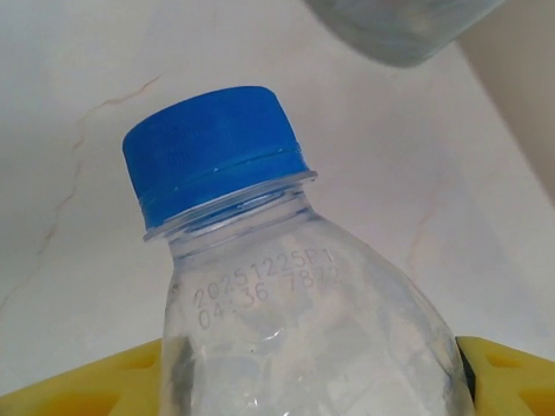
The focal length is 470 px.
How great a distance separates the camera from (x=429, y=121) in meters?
0.47

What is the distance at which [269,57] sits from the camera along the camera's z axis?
1.289 feet

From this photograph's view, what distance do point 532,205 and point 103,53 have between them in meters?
0.46

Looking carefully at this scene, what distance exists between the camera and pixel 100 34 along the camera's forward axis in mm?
323

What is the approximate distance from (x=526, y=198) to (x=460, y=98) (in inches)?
5.39

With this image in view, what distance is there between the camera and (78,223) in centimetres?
26.9

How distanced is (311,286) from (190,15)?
1.146 feet

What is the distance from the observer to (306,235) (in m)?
0.07

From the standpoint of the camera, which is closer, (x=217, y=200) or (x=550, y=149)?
(x=217, y=200)

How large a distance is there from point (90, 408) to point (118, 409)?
0.033ft

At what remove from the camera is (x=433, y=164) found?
1.461ft

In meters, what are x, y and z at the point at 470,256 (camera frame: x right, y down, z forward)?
(0.180, 0.045, 0.420)

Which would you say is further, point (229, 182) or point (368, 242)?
point (368, 242)

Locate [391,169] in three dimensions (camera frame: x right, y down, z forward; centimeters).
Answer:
(10.4, -3.5, 41.3)

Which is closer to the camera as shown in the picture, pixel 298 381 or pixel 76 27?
pixel 298 381

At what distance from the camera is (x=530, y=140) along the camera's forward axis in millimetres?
569

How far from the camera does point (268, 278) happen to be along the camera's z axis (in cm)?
6.9

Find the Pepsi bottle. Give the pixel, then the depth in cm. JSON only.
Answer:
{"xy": [315, 355], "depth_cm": 6.2}
